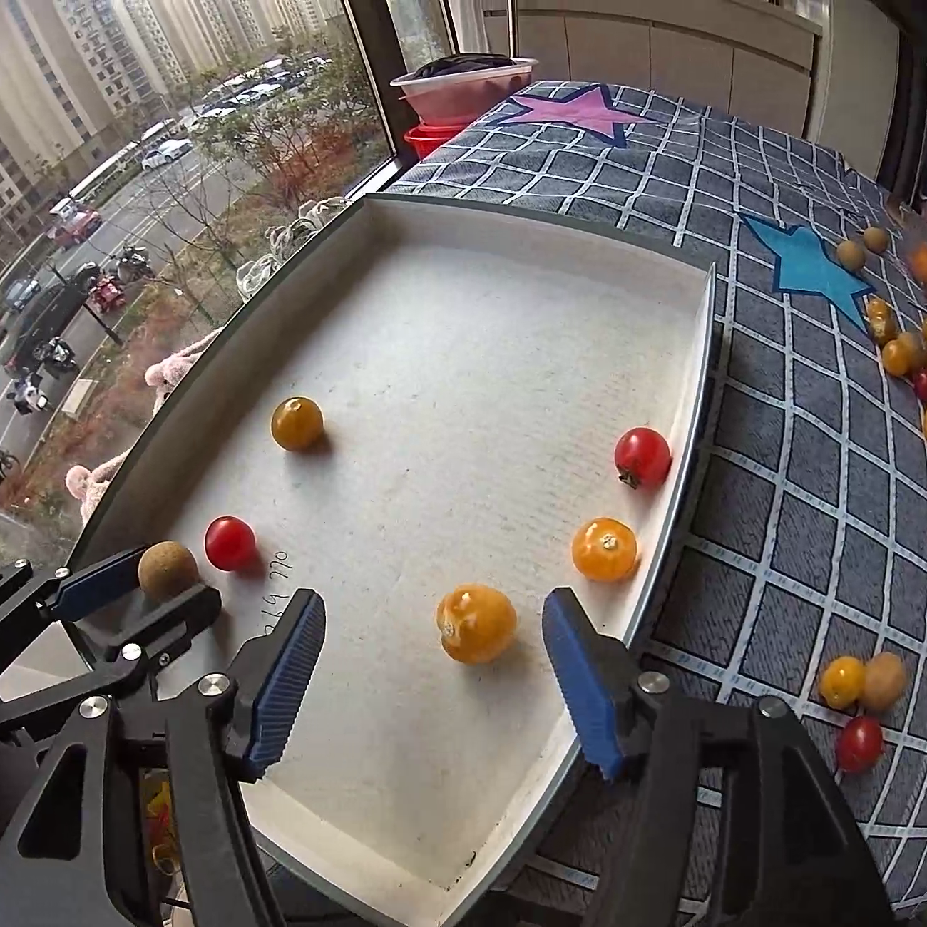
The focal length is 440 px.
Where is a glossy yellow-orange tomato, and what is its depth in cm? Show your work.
Position in the image: (477, 622)
Endpoints: (439, 632), (516, 614)
Size in the image = sqrt((516 - 439)^2 + (632 - 614)^2) = 79 px
Real size ≈ 2.4 cm
Depth = focal length * real size / size in the image = 440 * 2.4 / 79 = 13.4 cm
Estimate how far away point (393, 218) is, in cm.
23.7
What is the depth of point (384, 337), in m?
0.210
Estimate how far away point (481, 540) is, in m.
0.157
